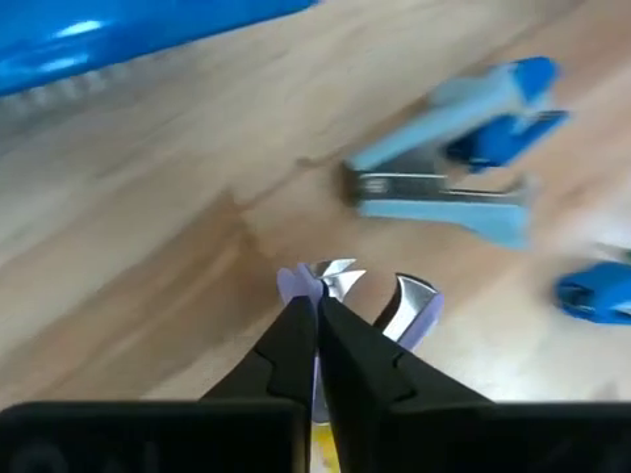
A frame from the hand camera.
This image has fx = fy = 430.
The spot at pixel (392, 178) lies at roughly 12.8 centimeters from the camera.
From where the picture was taken, the spot at pixel (275, 291) is about 13.4 centimeters away.
The spot at pixel (280, 74) and the spot at pixel (80, 199) are 6.5 centimeters apart.
Along the camera's viewing axis, the spot at pixel (33, 372) is 10.9 centimeters out.
Judging by eye, the spot at pixel (280, 74) is 12.3 centimeters from the camera.
The depth of the spot at pixel (283, 260) is 13.3 centimeters.
Of the spot at pixel (80, 199) and the spot at pixel (233, 323), the camera is closer to the spot at pixel (80, 199).
Straight-line distance, the spot at pixel (392, 178) to the spot at pixel (283, 260): 4.1 centimeters.
